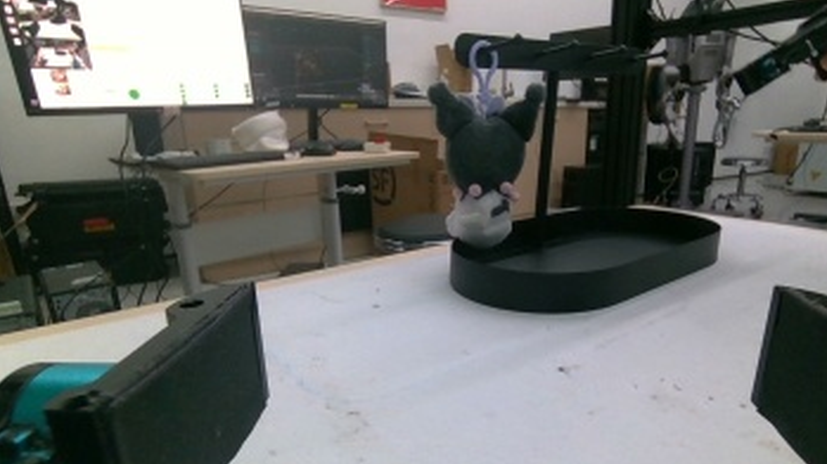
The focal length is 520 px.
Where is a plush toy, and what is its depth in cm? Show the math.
Location: (486, 131)
Endpoints: (482, 247), (485, 107)
Size in pixels = √((485 − 482)² + (247 − 107)²) = 140 px
True size ≈ 11.2 cm
Depth = focal length × true size ÷ size in pixels = 520 × 11.2 ÷ 140 = 41.6 cm
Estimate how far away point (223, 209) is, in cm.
209.1
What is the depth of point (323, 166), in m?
1.504
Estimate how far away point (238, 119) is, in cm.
193.5
